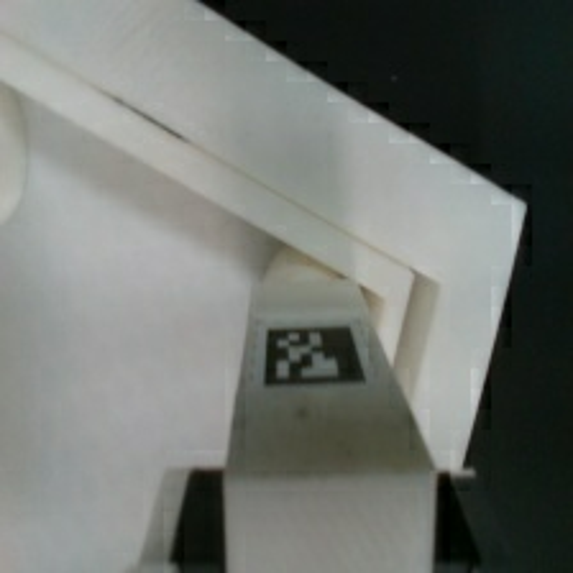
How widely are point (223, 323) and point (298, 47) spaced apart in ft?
0.198

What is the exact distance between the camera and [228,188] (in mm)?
116

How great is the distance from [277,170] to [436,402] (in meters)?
0.065

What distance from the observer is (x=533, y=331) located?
153 millimetres

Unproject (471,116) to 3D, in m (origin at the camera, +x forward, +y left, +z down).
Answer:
(0.141, -0.063, -0.032)

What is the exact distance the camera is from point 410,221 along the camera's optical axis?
119 mm

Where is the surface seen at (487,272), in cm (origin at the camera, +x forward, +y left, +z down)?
(12.3, -5.9, -0.2)

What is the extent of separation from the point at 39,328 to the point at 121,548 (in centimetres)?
5.7

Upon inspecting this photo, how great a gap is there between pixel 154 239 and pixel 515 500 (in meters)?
0.151

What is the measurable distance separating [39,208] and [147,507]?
0.073 m

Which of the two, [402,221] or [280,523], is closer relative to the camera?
[280,523]

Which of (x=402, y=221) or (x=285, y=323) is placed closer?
(x=285, y=323)

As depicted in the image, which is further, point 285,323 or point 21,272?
point 21,272

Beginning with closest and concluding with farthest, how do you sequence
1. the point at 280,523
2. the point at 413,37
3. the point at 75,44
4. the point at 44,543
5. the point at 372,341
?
the point at 280,523
the point at 372,341
the point at 75,44
the point at 413,37
the point at 44,543

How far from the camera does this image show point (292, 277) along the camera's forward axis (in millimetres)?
120

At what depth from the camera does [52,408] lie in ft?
0.490

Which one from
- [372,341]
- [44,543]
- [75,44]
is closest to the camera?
[372,341]

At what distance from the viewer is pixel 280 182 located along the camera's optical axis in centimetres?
11.6

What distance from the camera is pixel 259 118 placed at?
113 millimetres

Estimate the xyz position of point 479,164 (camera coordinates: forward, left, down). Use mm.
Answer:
(143, -67, -23)

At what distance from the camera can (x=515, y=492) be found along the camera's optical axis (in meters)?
0.163

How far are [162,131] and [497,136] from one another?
11.2 cm

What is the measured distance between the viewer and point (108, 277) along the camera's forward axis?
14.3 cm
